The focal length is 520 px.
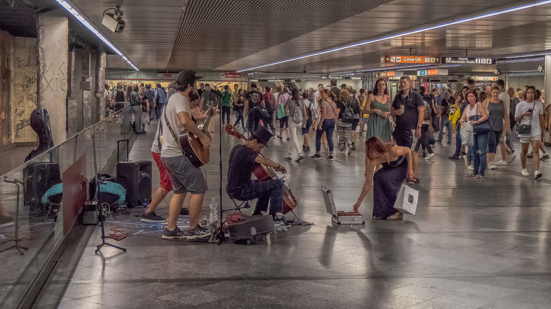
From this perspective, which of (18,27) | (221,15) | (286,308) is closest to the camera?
(286,308)

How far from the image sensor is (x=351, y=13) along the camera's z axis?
11.0 m

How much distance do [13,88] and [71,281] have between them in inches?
566

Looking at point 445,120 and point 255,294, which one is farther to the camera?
point 445,120

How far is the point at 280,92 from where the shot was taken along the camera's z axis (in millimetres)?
16750

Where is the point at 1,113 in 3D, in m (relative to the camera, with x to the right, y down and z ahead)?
(-8.19, -1.22, 15.51)

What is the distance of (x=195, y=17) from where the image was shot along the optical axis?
39.9 ft

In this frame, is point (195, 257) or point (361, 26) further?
point (361, 26)

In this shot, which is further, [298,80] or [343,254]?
[298,80]

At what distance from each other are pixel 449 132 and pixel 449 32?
3939 millimetres

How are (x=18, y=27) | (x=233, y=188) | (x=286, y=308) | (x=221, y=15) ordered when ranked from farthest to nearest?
(x=18, y=27) > (x=221, y=15) > (x=233, y=188) > (x=286, y=308)

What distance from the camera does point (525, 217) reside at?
6.57 metres

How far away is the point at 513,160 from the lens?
1243cm

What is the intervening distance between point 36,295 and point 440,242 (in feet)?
12.6

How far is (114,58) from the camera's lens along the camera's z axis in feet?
103

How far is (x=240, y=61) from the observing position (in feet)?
94.9

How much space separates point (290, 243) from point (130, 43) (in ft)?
50.6

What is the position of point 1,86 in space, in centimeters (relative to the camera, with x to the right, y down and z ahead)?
(-819, -203, 1551)

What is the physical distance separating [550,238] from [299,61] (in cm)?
2256

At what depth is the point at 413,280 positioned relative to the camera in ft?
14.0

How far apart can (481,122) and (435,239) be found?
4761 millimetres

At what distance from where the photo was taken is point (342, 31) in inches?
563

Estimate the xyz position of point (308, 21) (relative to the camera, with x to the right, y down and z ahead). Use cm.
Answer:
(80, -321, 1255)
